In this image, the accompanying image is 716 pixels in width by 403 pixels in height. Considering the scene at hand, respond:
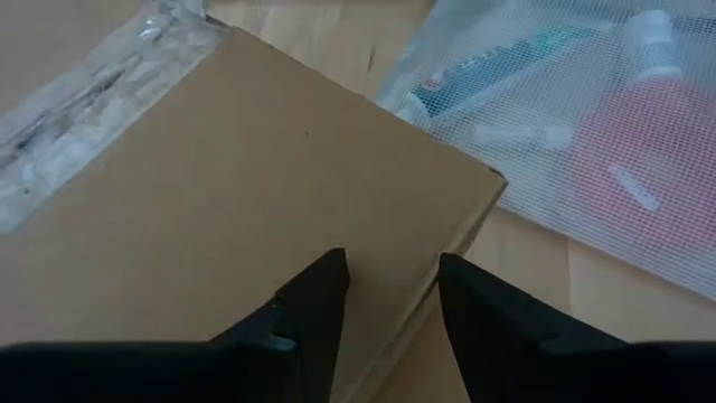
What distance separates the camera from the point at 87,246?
13.0 centimetres

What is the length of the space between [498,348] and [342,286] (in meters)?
0.044

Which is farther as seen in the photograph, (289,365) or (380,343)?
(380,343)

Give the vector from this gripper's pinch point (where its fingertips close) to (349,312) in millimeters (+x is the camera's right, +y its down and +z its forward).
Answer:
(-14, 13, 0)

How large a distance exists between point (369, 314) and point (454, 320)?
0.028 metres

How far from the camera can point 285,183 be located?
0.425 feet

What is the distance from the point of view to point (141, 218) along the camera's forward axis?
0.132m

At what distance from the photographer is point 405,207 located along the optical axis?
123 millimetres

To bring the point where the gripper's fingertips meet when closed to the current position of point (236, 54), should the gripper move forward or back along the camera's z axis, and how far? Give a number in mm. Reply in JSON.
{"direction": "forward", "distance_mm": 45}

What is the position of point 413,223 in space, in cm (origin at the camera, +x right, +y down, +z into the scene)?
(1.7, 0.6, 12.0)

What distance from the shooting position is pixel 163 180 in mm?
136

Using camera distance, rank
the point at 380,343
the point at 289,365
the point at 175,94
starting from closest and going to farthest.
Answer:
the point at 289,365, the point at 380,343, the point at 175,94

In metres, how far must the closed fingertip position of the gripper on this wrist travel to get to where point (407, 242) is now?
0.012

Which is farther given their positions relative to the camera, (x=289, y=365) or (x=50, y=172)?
(x=50, y=172)

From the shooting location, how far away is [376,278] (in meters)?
0.113

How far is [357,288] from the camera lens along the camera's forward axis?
0.112 meters

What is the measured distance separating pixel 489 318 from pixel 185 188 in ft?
0.372

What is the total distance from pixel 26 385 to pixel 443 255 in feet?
0.289

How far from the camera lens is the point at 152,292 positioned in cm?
12.1

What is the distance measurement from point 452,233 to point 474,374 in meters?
0.048

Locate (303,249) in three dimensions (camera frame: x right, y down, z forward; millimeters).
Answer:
(-19, 14, 119)

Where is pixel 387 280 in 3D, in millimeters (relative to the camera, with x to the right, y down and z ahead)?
(8, 23, 113)

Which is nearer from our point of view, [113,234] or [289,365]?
[289,365]

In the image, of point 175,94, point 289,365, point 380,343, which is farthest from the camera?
point 175,94

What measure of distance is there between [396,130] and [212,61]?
0.284 feet

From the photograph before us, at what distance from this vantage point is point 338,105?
0.466ft

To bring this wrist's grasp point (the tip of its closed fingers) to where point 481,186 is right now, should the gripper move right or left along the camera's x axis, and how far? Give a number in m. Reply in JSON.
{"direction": "right", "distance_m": 0.031}
